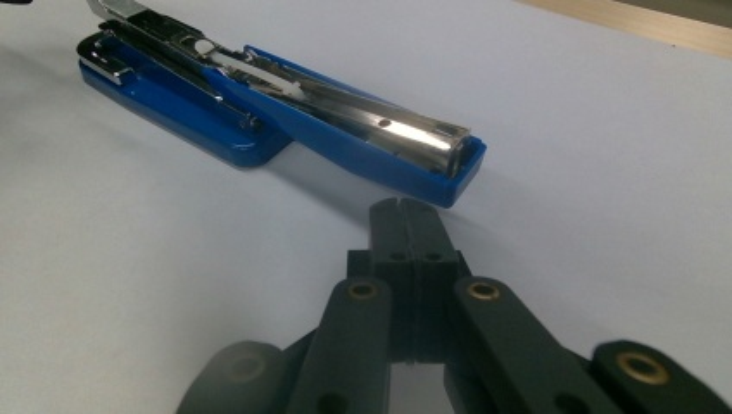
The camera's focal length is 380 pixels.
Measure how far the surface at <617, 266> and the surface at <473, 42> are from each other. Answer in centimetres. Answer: 15.5 centimetres.
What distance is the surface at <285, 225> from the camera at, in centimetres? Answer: 14.3 centimetres.
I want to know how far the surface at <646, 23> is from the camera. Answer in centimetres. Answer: 28.8 centimetres.
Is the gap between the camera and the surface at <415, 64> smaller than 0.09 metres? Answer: No.
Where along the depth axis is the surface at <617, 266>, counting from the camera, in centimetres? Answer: 13.1 centimetres.
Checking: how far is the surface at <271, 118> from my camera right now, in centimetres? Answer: 14.4 centimetres.
